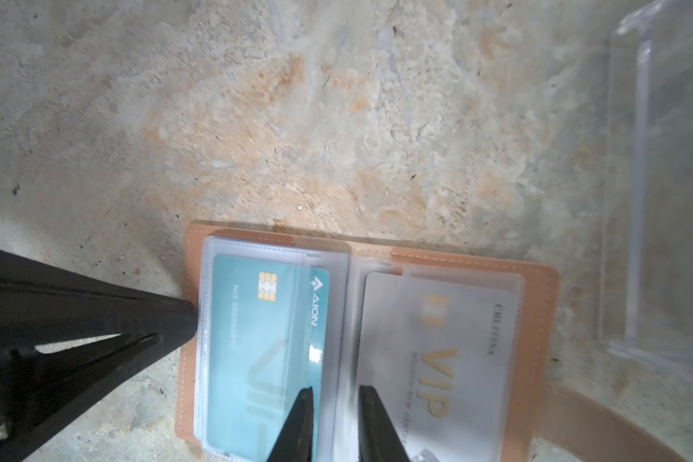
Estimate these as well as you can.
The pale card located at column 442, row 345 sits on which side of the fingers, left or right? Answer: right
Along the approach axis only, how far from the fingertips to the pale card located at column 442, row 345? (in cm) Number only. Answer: 2
